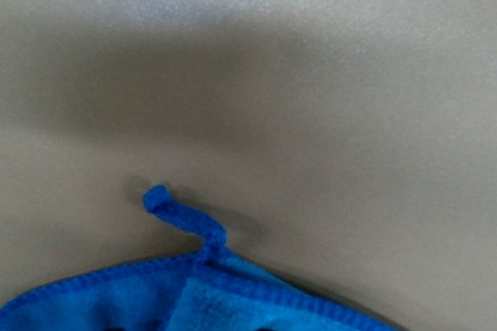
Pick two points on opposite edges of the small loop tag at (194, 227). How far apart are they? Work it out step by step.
Physical size ~ 3.1 cm
Endpoints: (151, 188), (220, 250)
Size in the image = sqrt((220 - 151)**2 + (250 - 188)**2) = 93 px
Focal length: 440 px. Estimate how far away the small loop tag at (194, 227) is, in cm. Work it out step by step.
Depth = focal length * physical size / size in the image = 440 * 3.1 / 93 = 14.7 cm
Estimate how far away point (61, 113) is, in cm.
13.8
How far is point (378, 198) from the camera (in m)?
0.149
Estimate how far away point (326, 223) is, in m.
0.152
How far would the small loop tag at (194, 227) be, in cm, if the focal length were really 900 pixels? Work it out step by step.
Depth = focal length * physical size / size in the image = 900 * 3.1 / 93 = 30.0 cm
